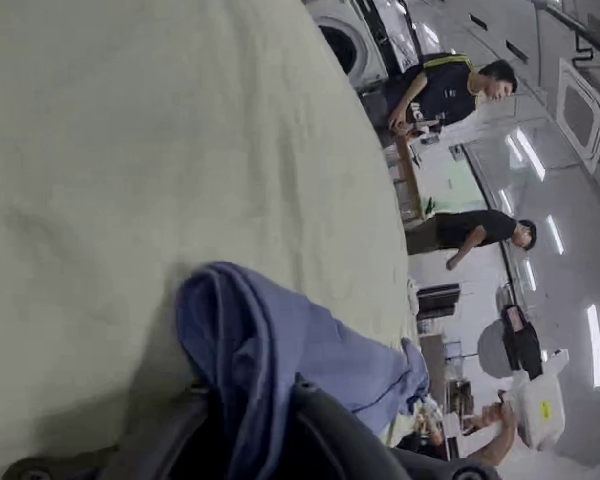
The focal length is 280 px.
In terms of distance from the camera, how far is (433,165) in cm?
571.1

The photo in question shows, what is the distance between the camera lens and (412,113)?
1.432m

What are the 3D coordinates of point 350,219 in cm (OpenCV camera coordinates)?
(6.5, -2.7, 35.7)

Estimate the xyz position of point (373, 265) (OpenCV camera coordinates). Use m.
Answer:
(0.119, 0.040, 0.445)

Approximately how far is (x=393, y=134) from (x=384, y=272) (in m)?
1.278

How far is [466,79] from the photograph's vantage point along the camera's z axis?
1252mm

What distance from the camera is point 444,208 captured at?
16.055 feet

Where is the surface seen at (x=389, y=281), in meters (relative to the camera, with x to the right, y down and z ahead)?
(0.196, 0.088, 0.591)

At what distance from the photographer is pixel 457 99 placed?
4.455ft

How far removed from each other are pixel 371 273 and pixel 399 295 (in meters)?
0.353

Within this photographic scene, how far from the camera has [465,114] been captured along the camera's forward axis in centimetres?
144.1

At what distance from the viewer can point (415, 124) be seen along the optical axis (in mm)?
1497

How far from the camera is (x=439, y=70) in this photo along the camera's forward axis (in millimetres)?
1237

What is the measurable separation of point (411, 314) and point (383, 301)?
522 mm

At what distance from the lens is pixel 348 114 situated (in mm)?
571
